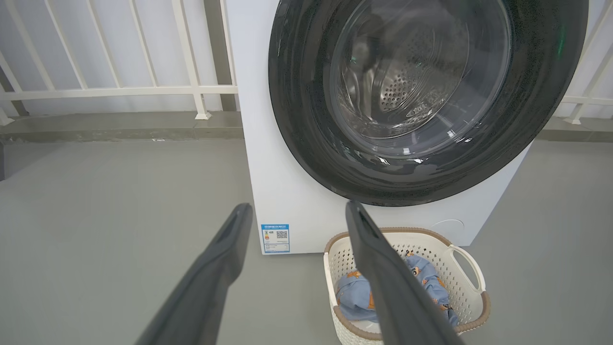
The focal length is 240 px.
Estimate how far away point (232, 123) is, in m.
1.18
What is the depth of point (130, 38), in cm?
101.3
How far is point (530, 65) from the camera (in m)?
0.34
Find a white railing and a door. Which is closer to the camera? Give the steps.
White railing: at (119, 89), depth: about 109.6 cm
Door: at (297, 96), depth: about 36.5 cm
Depths: 36.5 < 109.6
Closer to the camera: door
